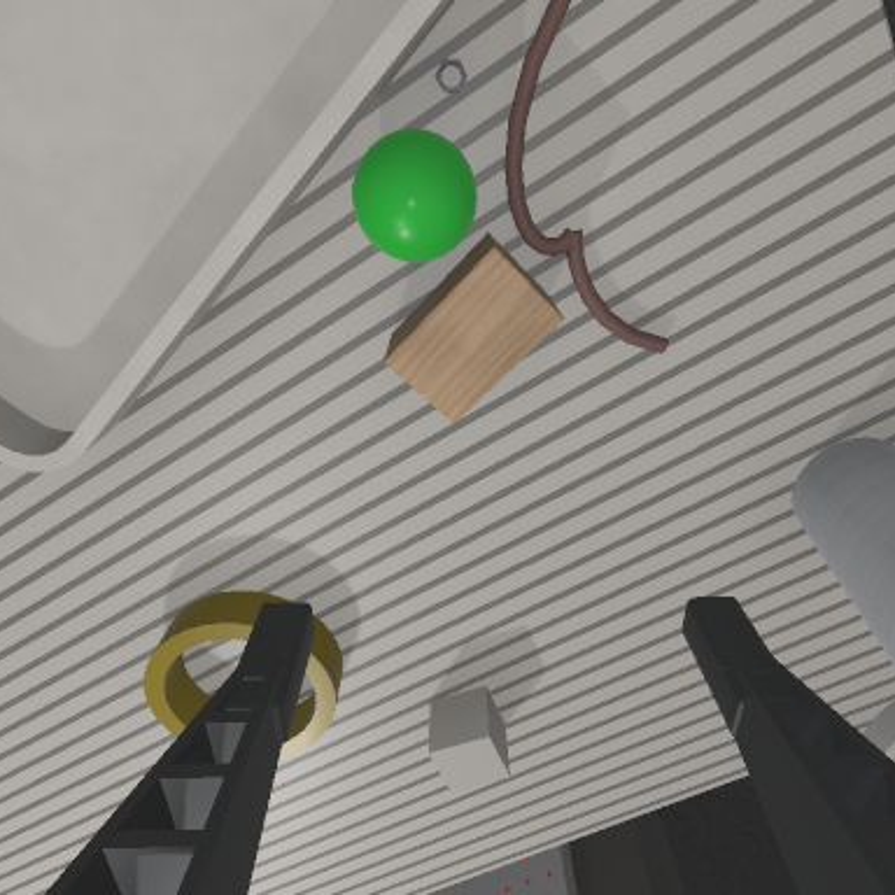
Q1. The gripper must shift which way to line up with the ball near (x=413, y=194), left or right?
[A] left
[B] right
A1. A

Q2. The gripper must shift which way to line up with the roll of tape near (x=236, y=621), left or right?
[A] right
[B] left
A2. B

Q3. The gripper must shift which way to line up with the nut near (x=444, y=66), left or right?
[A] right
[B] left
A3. B

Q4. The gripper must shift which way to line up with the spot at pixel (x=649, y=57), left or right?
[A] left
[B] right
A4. B

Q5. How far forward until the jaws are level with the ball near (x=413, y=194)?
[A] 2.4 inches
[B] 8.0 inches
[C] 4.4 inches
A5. C

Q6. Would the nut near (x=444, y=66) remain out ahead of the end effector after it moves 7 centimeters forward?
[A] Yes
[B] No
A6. A

